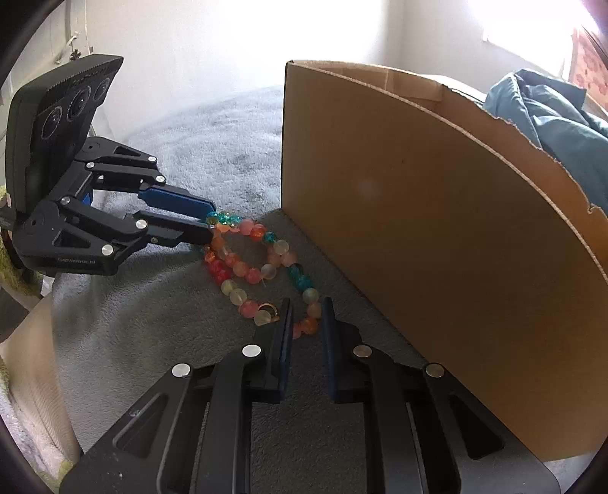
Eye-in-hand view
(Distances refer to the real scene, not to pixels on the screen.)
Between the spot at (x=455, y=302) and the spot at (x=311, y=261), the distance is 9.5 cm.
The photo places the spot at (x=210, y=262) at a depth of 14.0 cm.
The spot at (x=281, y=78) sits 108.6 cm from the camera.
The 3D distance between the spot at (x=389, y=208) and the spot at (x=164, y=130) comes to 36.9 cm.
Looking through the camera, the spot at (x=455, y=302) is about 8.4 cm away.
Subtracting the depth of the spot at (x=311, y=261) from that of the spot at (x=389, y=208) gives -6.3 cm.
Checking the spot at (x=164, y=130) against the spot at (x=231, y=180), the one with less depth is the spot at (x=231, y=180).
